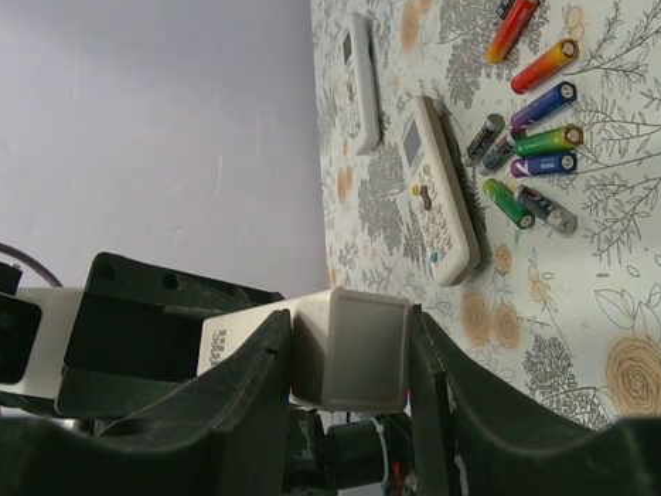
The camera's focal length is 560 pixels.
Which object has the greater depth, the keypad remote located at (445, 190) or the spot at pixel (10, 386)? the keypad remote located at (445, 190)
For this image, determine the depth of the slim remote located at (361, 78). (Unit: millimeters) approx. 521 millimetres
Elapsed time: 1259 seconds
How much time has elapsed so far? So far, 1259 seconds have elapsed.
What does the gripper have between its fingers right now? It is holding a white, box-shaped object with rounded edges.
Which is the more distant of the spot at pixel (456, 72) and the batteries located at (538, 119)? the spot at pixel (456, 72)
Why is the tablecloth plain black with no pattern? It's actually white with a floral pattern.
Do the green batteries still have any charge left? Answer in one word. Unknown
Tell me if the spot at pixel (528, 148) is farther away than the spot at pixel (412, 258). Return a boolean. false
